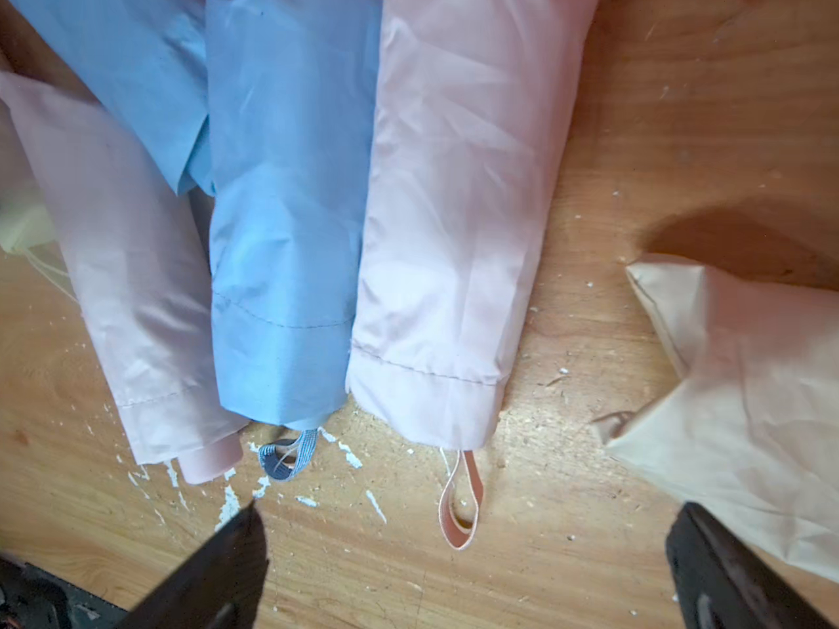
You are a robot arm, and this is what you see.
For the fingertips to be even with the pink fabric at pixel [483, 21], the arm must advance 8.3 centimetres.
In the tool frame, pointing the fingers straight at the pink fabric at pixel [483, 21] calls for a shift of 0.2 centimetres to the right and 9.3 centimetres up.
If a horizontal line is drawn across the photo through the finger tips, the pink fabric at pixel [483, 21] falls above it.
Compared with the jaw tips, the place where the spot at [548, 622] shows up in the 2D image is lower.
